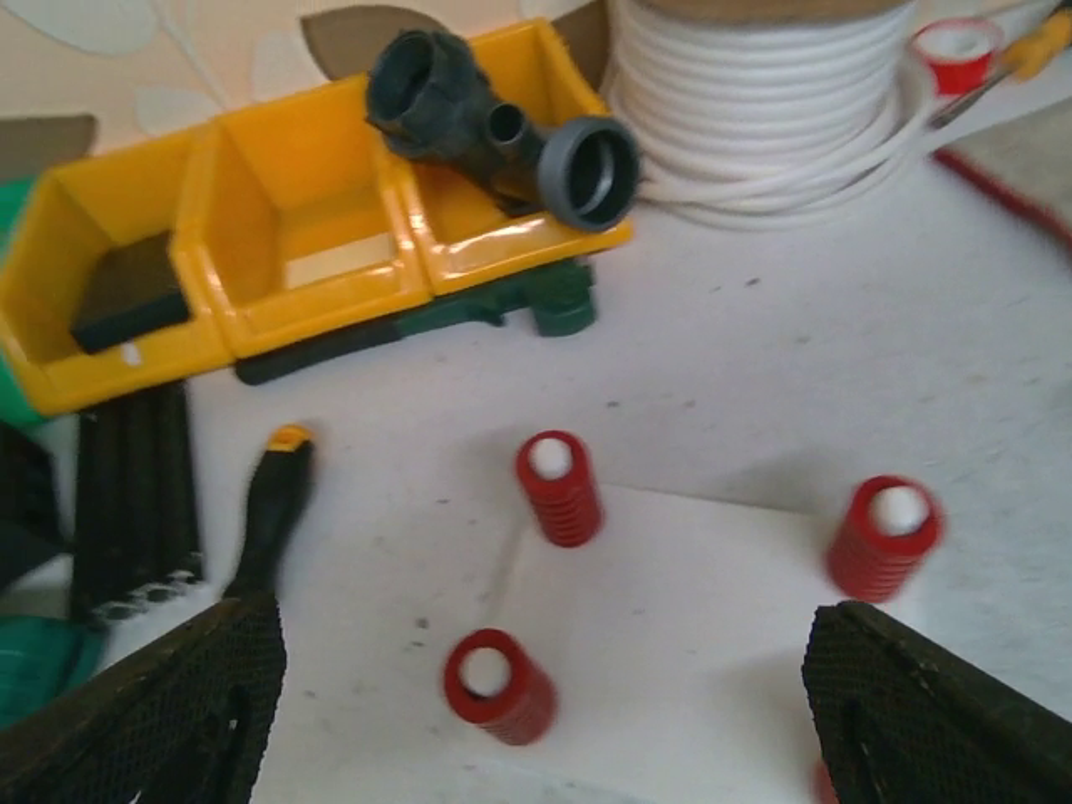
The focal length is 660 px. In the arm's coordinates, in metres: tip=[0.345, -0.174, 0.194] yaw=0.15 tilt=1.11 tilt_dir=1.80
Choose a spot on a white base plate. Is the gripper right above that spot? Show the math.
White base plate: at (667, 628)
Going straight down, the gripper lands at: (642, 801)
Error right in the image: about 0.016 m
Error up in the image: about 0.058 m
Image right, in the arm's axes = (cos(yaw), sin(yaw)) = (cos(0.15), sin(0.15)) = (0.989, 0.149)
Image up, in the arm's axes = (-sin(yaw), cos(yaw)) = (-0.149, 0.989)
Move = error right * image right + error up * image up = 0.016 * (0.989, 0.149) + 0.058 * (-0.149, 0.989) = (0.007, 0.060) m
Goal = tip + move = (0.345, -0.174) + (0.007, 0.060) = (0.352, -0.114) m
Distance to move = sqrt(0.007^2 + 0.060^2) = 0.060 m
Lined up (within 0.02 m)? 0.060 >= 0.02, so no
